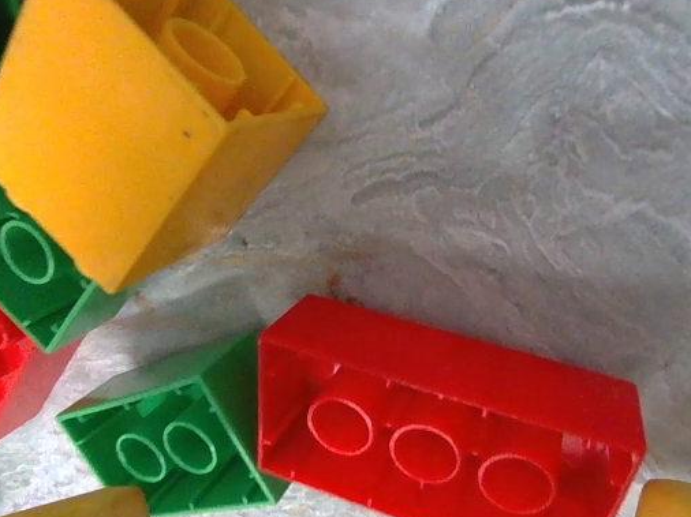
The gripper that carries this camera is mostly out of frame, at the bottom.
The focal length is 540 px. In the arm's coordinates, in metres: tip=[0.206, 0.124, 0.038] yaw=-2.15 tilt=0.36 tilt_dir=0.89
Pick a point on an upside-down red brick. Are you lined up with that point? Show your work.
Upside-down red brick: pixel (448, 438)
Spot straight below the gripper: (407, 484)
Offset right in the image ≈ 0.008 m
Offset up in the image ≈ 0.015 m
Image right, in the arm's axes = (cos(yaw), sin(yaw)) = (cos(-2.15), sin(-2.15)) = (-0.547, -0.837)
Image up, in the arm's axes = (-sin(yaw), cos(yaw)) = (0.837, -0.547)
Move = offset right * image right + offset up * image up = 0.008 * (-0.547, -0.837) + 0.015 * (0.837, -0.547) = (0.008, -0.015) m
New position = tip + move = (0.206, 0.124) + (0.008, -0.015) = (0.214, 0.109) m
Length of the move = sqrt(0.008^2 + (-0.015)^2) = 0.017 m
Lined up (within 0.02 m)? 0.017 < 0.02, so yes
